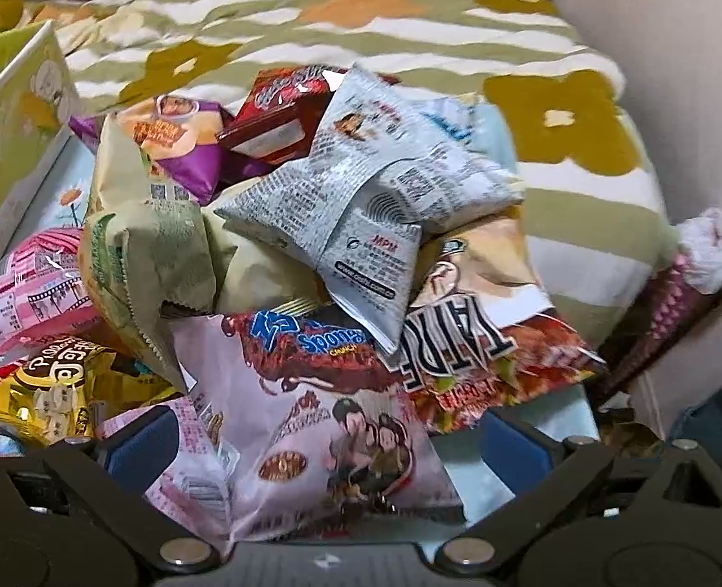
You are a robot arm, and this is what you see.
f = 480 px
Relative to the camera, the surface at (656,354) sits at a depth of 75.3cm.
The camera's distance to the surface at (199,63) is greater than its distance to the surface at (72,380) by 62.2cm.
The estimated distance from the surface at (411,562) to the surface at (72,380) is 20.3cm.
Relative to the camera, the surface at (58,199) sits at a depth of 36.2cm.
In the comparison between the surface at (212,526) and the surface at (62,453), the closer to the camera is the surface at (62,453).
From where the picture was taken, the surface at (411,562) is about 5.5cm away.
